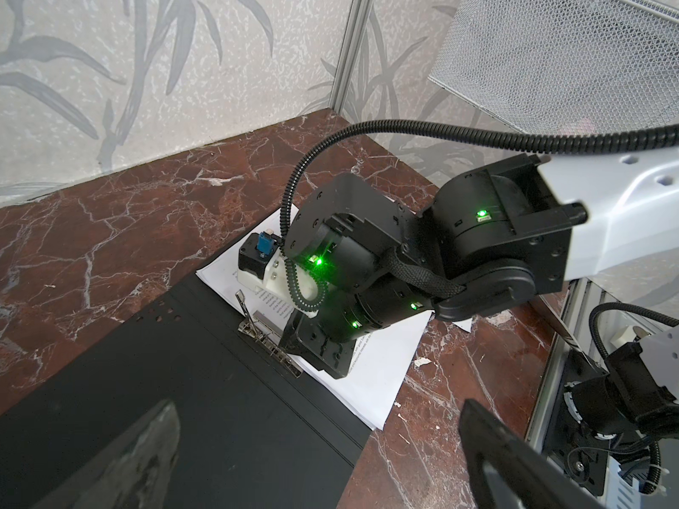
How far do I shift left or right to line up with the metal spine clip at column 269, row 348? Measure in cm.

Probably 5.9 cm left.

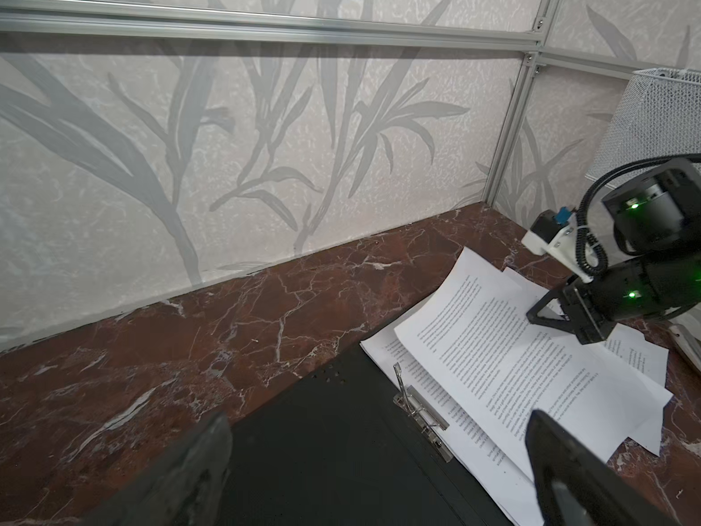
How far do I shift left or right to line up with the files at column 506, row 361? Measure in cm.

Probably 19.3 cm right.

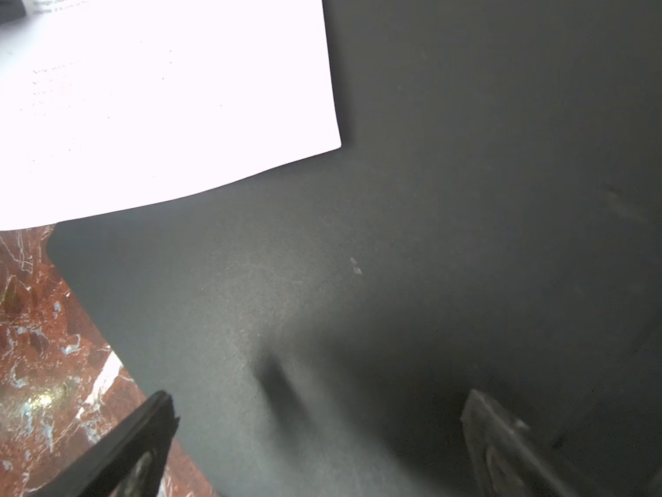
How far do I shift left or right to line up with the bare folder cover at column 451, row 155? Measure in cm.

Probably 4.9 cm right.

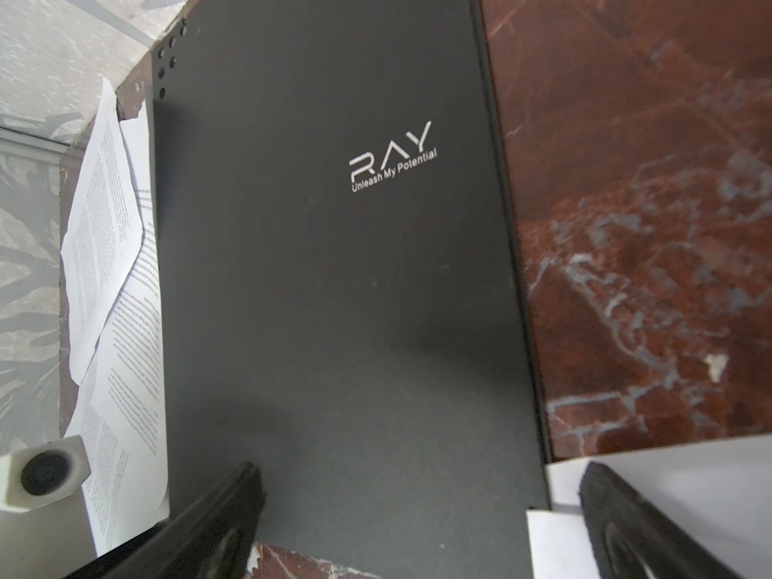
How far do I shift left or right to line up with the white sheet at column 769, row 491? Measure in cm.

Probably 8.3 cm right.

